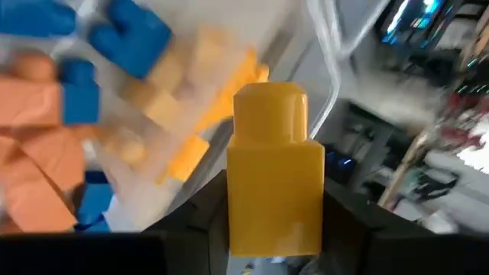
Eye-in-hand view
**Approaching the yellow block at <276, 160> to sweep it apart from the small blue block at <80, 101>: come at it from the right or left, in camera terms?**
left

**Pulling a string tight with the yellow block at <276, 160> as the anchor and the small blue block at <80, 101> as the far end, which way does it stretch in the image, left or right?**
left

